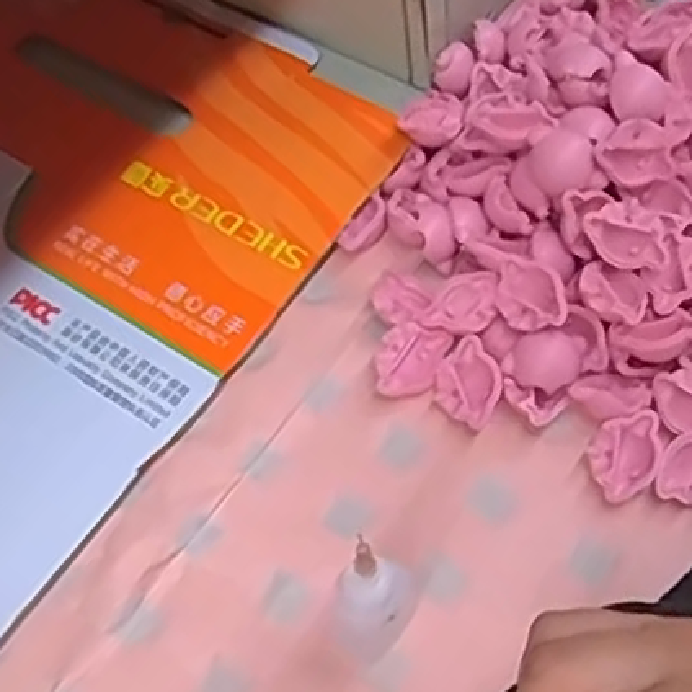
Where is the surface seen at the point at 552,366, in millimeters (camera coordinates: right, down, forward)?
(85, 8, 397)

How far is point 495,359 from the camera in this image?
1.344 feet

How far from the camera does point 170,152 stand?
18.74 inches

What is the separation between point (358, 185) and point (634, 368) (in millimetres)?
151

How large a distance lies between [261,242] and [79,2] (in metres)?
0.19

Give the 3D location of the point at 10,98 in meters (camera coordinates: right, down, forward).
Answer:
(-0.165, -0.124, 0.507)

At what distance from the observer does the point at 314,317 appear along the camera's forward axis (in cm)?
44.2

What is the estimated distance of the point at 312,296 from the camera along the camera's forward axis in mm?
447

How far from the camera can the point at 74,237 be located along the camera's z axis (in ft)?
1.51

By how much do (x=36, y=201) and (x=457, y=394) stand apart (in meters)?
0.22

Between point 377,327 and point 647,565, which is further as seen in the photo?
point 377,327

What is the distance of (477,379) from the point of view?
0.41 meters

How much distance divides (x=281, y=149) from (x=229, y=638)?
22.3cm

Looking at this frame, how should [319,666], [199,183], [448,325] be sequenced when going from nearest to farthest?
1. [319,666]
2. [448,325]
3. [199,183]

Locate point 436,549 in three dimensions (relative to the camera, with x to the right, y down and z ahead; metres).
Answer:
(0.036, 0.079, 0.385)

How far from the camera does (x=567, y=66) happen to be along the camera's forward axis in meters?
0.42

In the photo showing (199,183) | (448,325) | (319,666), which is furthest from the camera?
(199,183)

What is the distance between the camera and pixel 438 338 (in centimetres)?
41.6

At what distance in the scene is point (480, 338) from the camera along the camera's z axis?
1.337 feet

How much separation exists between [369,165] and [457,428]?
13.5 centimetres

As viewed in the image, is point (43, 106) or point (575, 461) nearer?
point (575, 461)

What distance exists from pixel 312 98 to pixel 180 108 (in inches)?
2.59

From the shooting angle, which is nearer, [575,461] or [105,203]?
[575,461]
